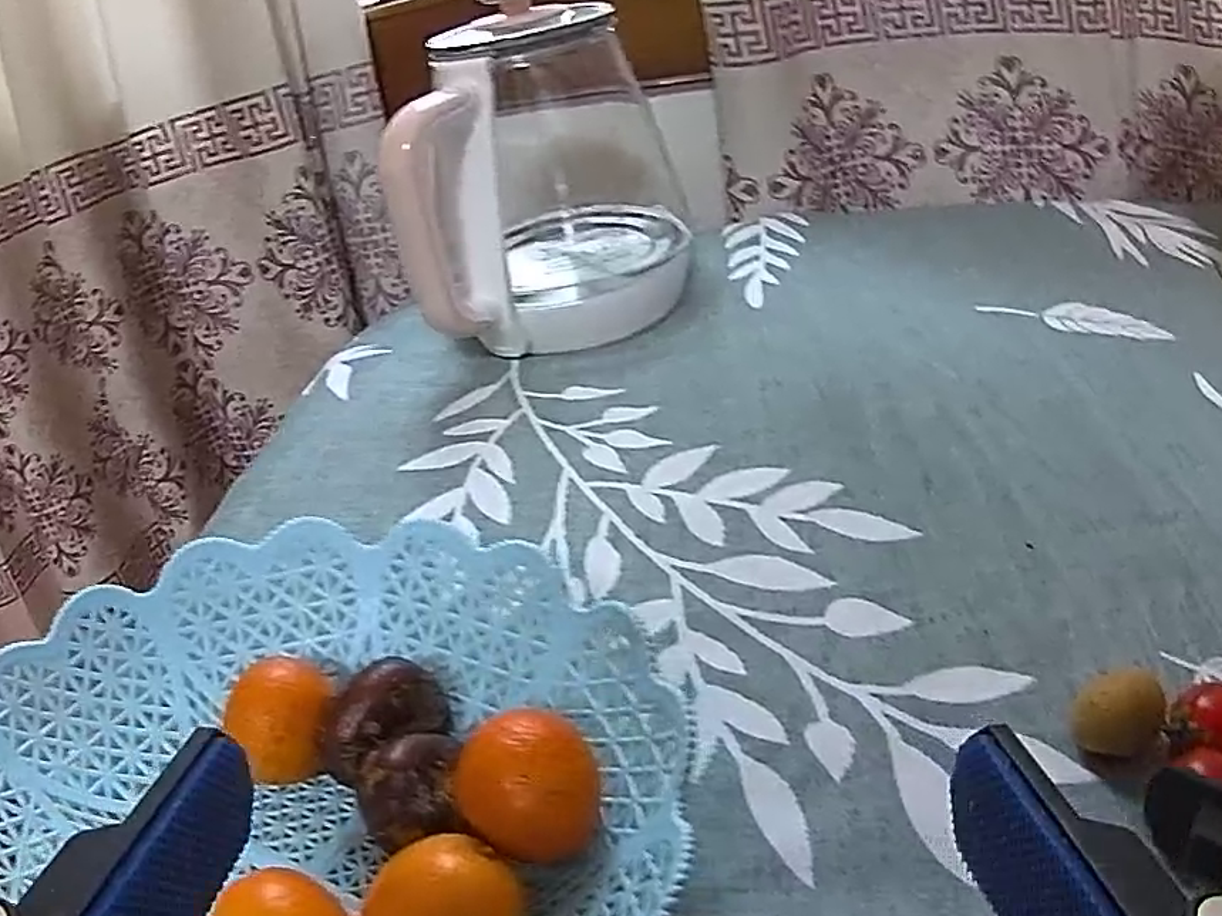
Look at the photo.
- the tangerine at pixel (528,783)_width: 4 cm
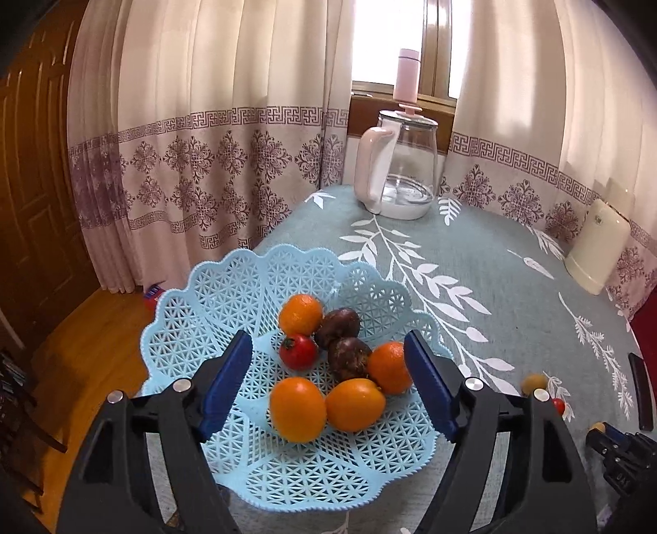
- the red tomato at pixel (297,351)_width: 3 cm
